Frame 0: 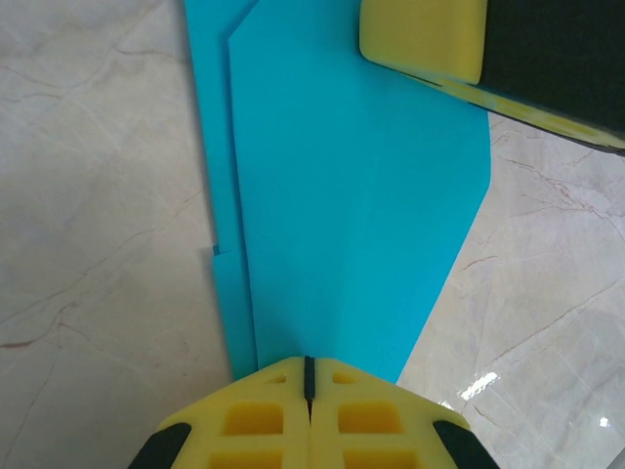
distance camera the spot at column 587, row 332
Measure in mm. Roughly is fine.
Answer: 173mm
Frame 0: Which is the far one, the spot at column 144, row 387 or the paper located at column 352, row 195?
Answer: The paper located at column 352, row 195
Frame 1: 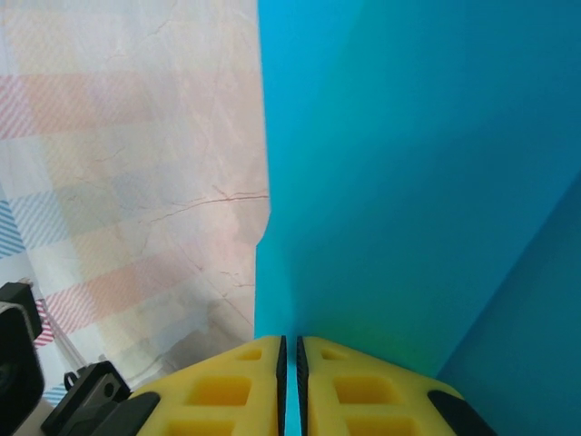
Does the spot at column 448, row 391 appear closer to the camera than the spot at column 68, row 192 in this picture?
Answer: Yes
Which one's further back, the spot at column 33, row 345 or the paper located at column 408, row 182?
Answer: The spot at column 33, row 345
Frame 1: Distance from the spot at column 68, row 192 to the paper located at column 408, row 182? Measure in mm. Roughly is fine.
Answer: 248mm
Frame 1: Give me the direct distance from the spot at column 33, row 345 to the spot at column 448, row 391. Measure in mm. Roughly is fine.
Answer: 123mm
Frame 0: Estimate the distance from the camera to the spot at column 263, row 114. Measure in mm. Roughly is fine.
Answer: 83mm
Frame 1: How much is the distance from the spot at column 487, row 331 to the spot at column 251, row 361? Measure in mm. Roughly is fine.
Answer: 45mm
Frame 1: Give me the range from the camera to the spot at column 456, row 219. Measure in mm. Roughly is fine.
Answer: 55mm
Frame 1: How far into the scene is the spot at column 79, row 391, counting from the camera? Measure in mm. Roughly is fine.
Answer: 153mm
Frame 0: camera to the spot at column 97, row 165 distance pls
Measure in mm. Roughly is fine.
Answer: 70mm
